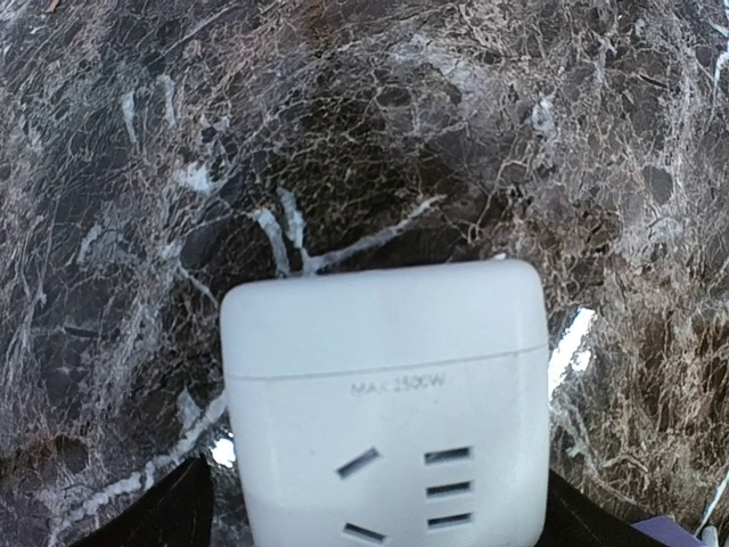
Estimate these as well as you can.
Question: How much more depth does point (592, 479) have than the rounded white cube adapter at (382, 365)?
(A) 35 millimeters
(B) 54 millimeters
Answer: (B)

Question: Tell me if point (122, 309) is nearer to the camera than 200 millimeters.
(A) Yes
(B) No
Answer: (A)

Question: What's the camera depth reading for point (171, 465)?
(A) 194 millimeters
(B) 111 millimeters
Answer: (B)

